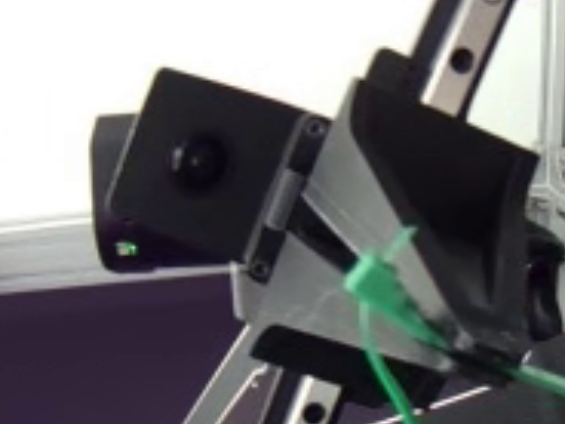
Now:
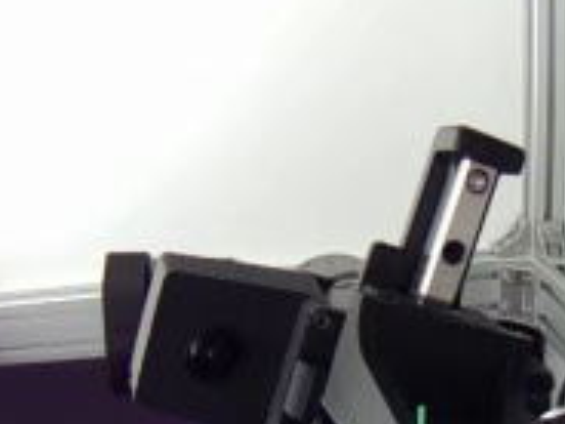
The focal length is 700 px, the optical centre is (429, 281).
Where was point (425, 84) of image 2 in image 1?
hidden
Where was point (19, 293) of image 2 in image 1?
[19, 219]
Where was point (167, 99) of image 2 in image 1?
[176, 18]
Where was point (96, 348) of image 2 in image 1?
[99, 274]
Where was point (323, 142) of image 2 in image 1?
[336, 62]
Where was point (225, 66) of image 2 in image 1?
out of view
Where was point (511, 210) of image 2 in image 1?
[526, 136]
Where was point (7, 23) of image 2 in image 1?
out of view
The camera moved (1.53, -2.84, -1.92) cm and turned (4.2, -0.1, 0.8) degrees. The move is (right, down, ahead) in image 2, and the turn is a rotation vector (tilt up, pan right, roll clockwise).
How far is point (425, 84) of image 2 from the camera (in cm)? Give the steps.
In image 1: hidden, so can't triangulate
Estimated depth ≈ 77.0 cm
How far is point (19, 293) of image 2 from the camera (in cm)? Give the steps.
In image 1: (19, 219)
Lens distortion: too large to triangulate
Estimated depth ≈ 75.5 cm
